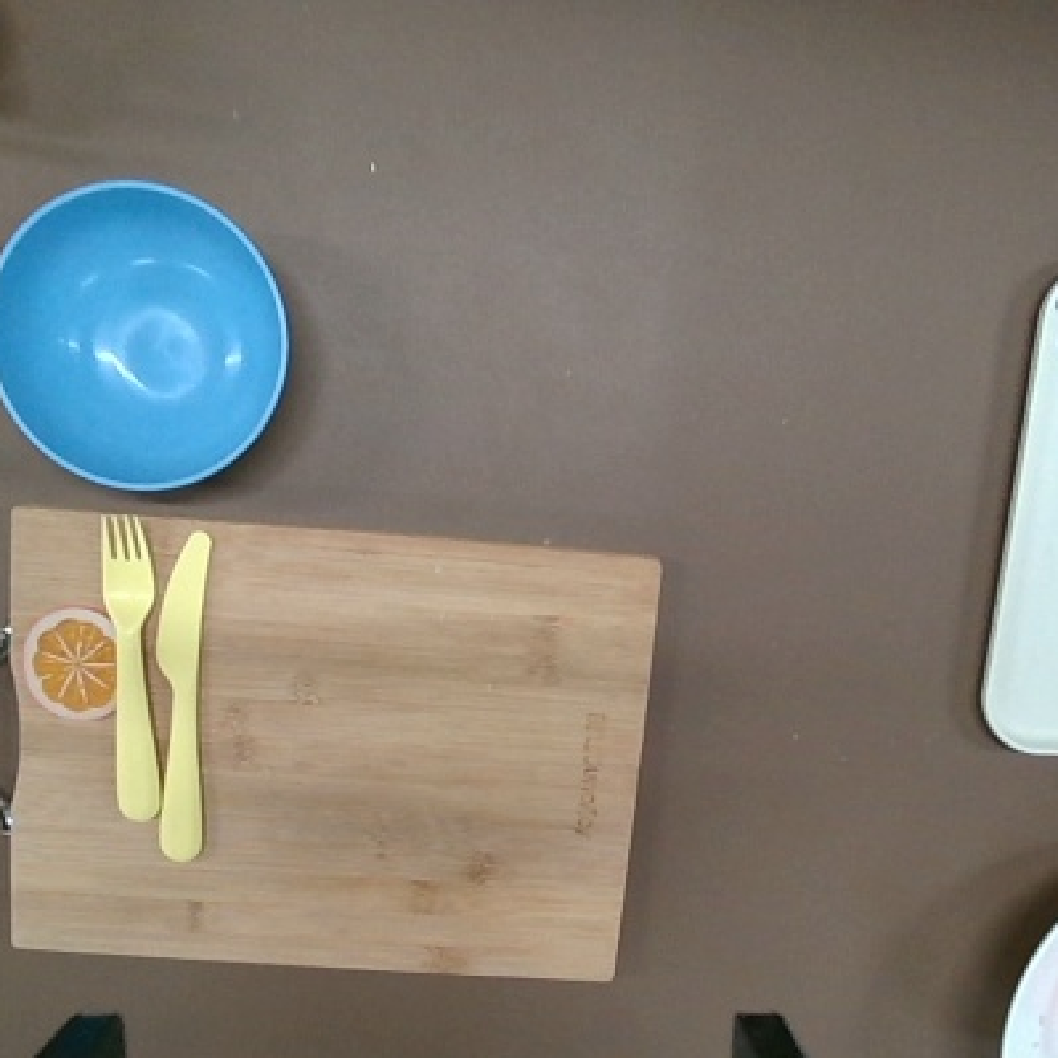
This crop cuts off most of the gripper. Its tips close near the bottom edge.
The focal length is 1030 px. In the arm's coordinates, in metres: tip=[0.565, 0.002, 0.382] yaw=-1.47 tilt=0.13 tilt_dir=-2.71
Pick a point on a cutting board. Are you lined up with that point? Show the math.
Cutting board: at (425, 704)
Going straight down, the gripper lands at: (444, 613)
Error right in the picture ≈ -0.011 m
Error up in the picture ≈ -0.048 m
Picture right, in the arm's axes = (cos(yaw), sin(yaw)) = (cos(-1.47), sin(-1.47)) = (0.101, -0.995)
Picture up, in the arm's axes = (-sin(yaw), cos(yaw)) = (0.995, 0.101)
Move = error right × picture right + error up × picture up = -0.011 × (0.101, -0.995) + (-0.048) × (0.995, 0.101) = (-0.049, 0.006) m
New position = tip + move = (0.565, 0.002) + (-0.049, 0.006) = (0.516, 0.008) m
Length of the move = √((-0.049)² + 0.006²) = 0.049 m
Lined up (within 0.02 m)? 0.049 ≥ 0.02, so no
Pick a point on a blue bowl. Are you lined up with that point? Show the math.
Blue bowl: at (136, 319)
Going straight down, the gripper lands at: (444, 613)
Error right in the picture ≈ -0.145 m
Error up in the picture ≈ 0.148 m
Picture right, in the arm's axes = (cos(yaw), sin(yaw)) = (cos(-1.47), sin(-1.47)) = (0.101, -0.995)
Picture up, in the arm's axes = (-sin(yaw), cos(yaw)) = (0.995, 0.101)
Move = error right × picture right + error up × picture up = -0.145 × (0.101, -0.995) + 0.148 × (0.995, 0.101) = (0.133, 0.159) m
New position = tip + move = (0.565, 0.002) + (0.133, 0.159) = (0.698, 0.161) m
Length of the move = √(0.133² + 0.159²) = 0.207 m
Lined up (within 0.02 m)? 0.207 ≥ 0.02, so no
